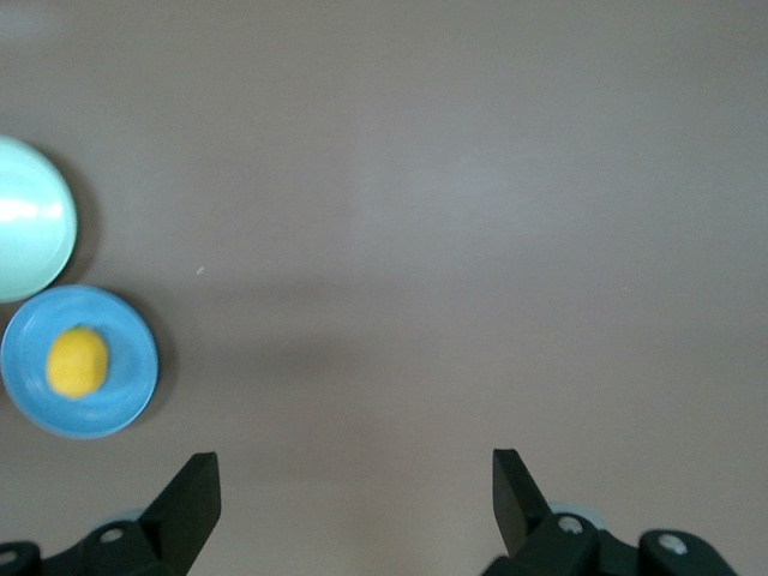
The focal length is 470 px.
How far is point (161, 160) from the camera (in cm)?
58.2
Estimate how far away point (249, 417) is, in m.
0.626
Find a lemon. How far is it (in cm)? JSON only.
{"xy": [78, 357], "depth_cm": 55.4}
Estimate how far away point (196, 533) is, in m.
0.130
